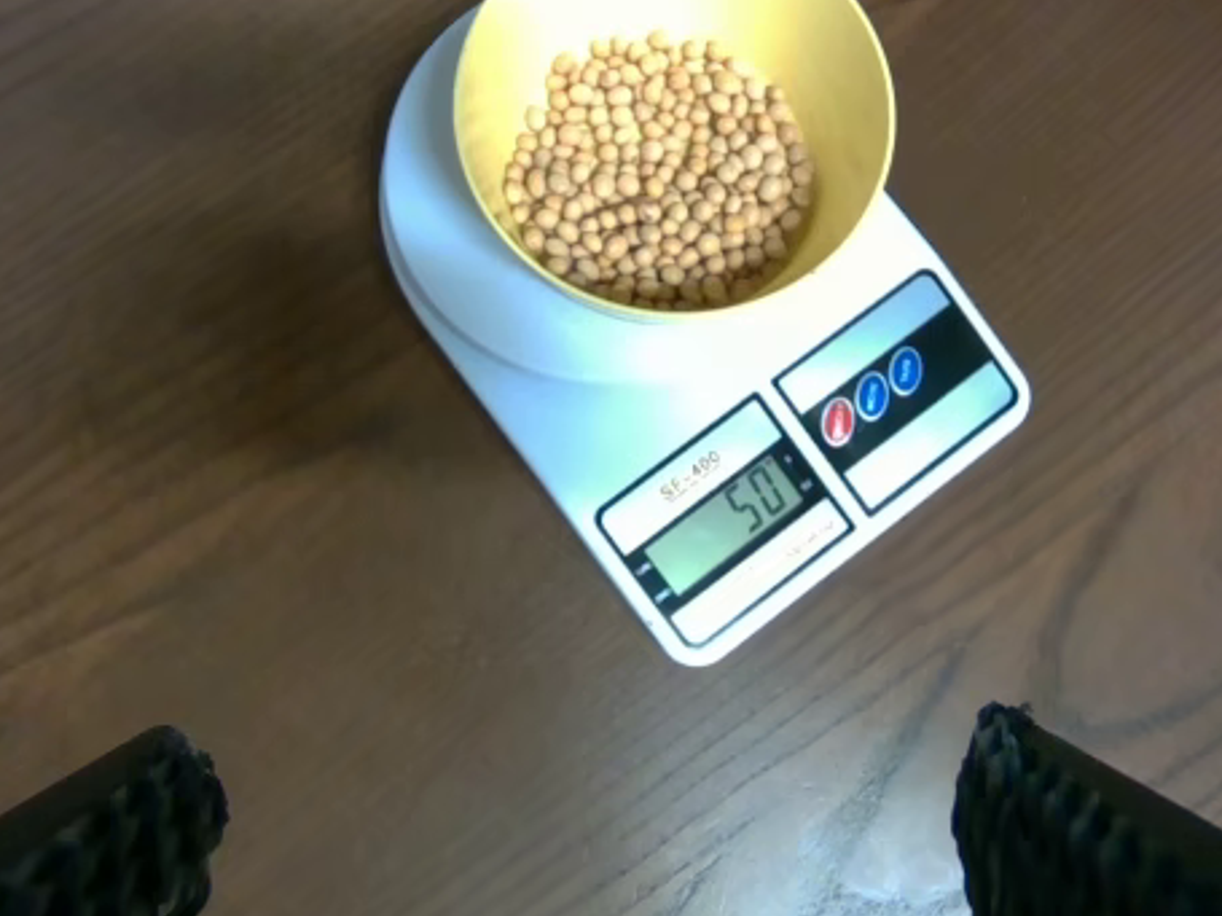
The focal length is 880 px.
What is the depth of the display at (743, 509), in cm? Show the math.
Actual size ≈ 5.2 cm
Edge pixels: (661, 570), (789, 477)
Size in the image = √((789 - 661)² + (570 - 477)²) = 158 px
Distance from the camera = focal length × actual size / size in the image = 880 × 5.2 / 158 = 29.0 cm
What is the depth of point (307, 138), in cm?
32.0
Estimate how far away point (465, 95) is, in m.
0.236
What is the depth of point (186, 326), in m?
0.309
